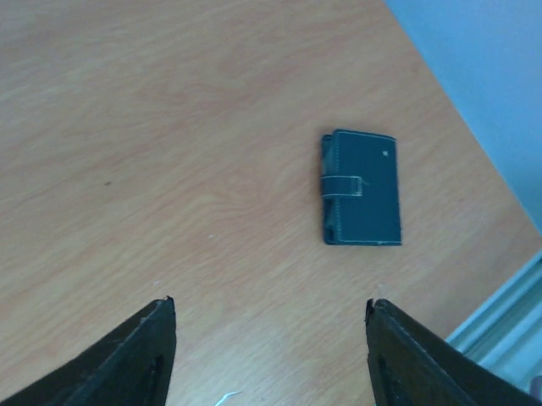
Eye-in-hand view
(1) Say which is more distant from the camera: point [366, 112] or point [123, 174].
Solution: point [366, 112]
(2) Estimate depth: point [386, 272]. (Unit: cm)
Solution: 31.3
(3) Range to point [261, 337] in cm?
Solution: 28.0
